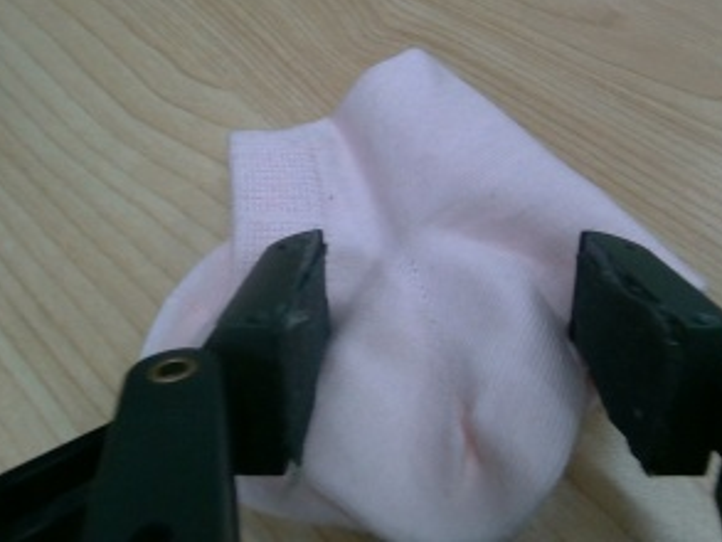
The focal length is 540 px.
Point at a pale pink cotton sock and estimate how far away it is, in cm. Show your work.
Pixel: (449, 210)
Opposite edges: (245, 500), (528, 137)
Apparent span = sqrt((528 - 245)^2 + (500 - 137)^2) = 460 px
Physical span: about 8.0 cm
Depth = focal length * physical span / apparent span = 540 * 8.0 / 460 = 9.4 cm
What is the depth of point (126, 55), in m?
0.153
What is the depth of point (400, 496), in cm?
7.9
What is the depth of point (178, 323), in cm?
10.0
